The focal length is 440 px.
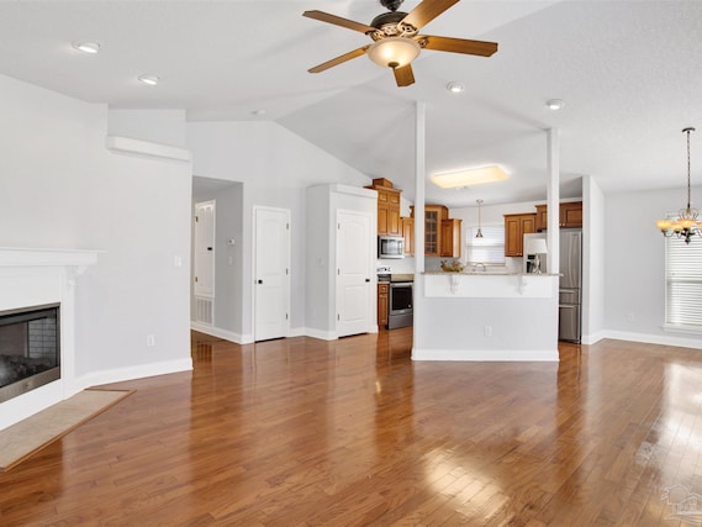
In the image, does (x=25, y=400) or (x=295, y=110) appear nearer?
(x=25, y=400)

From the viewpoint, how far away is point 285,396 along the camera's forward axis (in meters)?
3.92

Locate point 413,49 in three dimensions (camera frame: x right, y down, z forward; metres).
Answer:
(0.40, -1.35, 2.78)

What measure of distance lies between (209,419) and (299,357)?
2.18 metres

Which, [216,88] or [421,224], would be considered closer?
[216,88]

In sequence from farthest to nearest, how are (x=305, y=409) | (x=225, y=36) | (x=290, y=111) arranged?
(x=290, y=111) > (x=305, y=409) > (x=225, y=36)

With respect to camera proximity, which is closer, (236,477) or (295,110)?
(236,477)

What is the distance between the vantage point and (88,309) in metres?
4.07

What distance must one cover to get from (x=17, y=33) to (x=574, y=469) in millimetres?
4349

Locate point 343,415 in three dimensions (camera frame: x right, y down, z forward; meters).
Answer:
(-0.06, 1.21, 3.49)

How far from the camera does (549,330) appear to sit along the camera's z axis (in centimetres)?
555

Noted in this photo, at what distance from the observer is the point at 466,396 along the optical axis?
401cm

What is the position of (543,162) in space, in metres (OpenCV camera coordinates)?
(2.82, -1.49, 6.52)

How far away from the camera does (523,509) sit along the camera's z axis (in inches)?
87.1

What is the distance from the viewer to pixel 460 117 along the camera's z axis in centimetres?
547

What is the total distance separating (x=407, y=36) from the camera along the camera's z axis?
270cm

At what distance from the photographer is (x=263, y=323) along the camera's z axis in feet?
21.2

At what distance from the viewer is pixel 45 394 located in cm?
349

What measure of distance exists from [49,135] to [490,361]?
5.20 metres

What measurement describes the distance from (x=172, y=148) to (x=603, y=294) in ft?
23.0

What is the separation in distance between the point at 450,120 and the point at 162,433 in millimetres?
4716

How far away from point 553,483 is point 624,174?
5.50 metres

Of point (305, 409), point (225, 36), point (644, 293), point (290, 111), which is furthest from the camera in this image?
point (644, 293)
